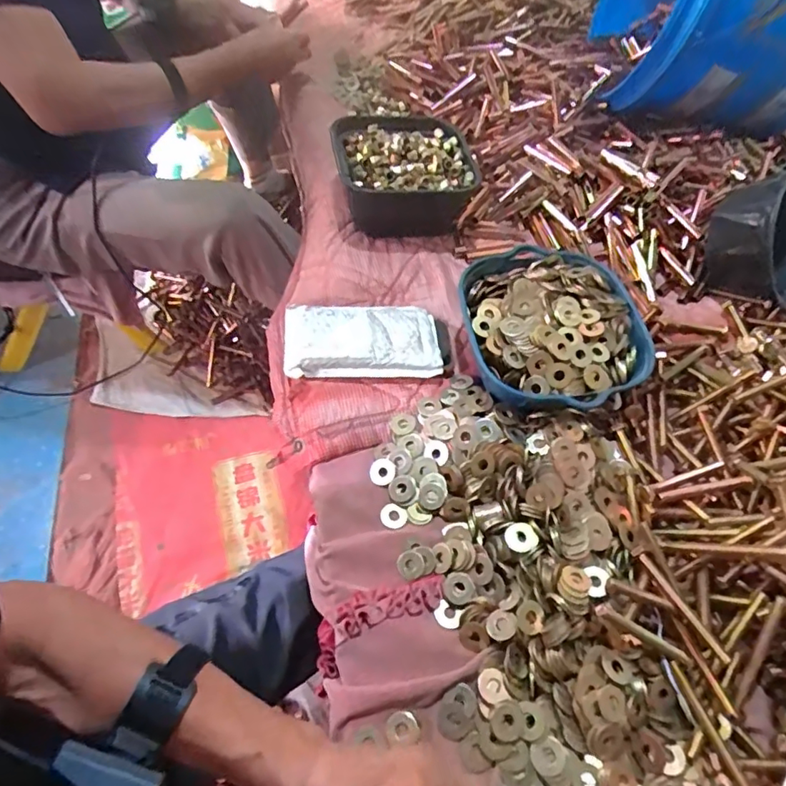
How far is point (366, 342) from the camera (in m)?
0.574
